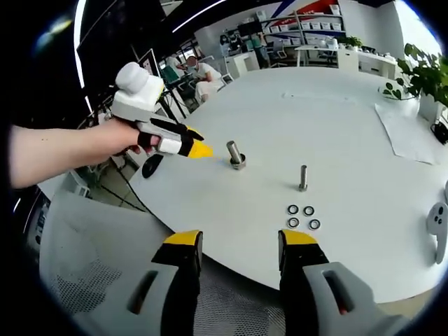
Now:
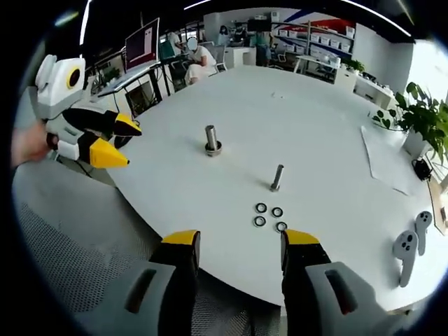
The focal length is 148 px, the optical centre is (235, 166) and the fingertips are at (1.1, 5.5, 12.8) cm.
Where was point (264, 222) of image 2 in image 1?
[297, 222]
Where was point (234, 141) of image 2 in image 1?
[256, 151]
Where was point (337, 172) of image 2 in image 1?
[360, 159]
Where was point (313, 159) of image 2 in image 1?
[334, 152]
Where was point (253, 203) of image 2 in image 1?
[285, 206]
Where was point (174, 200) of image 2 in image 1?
[209, 217]
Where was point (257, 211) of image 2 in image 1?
[290, 213]
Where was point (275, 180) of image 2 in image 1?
[301, 180]
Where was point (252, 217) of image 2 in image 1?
[285, 220]
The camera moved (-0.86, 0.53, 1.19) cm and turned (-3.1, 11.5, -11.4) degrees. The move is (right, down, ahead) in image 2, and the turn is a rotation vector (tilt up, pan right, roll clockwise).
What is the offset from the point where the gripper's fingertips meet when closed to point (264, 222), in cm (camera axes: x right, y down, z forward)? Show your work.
Same point in image 1: (297, 222)
Lens distortion: too large to triangulate
Depth ≈ 21.9 cm
Right of the camera ≈ 4.6 cm
Down from the camera ≈ 8.7 cm
Offset = (right, down, depth) - fingertips = (4.6, 8.7, 21.9) - (1.1, 5.5, 12.8) = (3.5, 3.2, 9.1) cm
Would closing now pinch that exact spot? no
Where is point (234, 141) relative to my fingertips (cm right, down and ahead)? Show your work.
Same point in image 1: (256, 151)
Lens distortion: small
With the camera's turn undone = (256, 151) rotated by (3.1, -11.5, 11.4) degrees = (230, 145)
Parallax in x = 230 - 234 = -4 px, too small to triangulate
Depth ≈ 35.1 cm
Right of the camera = (x - centre x) × depth / focal length = (234 - 235) × 35.1 / 148 = -0.2 cm
Down from the camera = (y - centre y) × depth / focal length = (141 - 166) × 35.1 / 148 = -5.9 cm
Offset = (right, down, depth) - fingertips = (-0.2, -5.9, 35.1) - (1.1, 5.5, 12.8) = (-1.3, -11.4, 22.3) cm
Would closing now pinch that exact spot? no
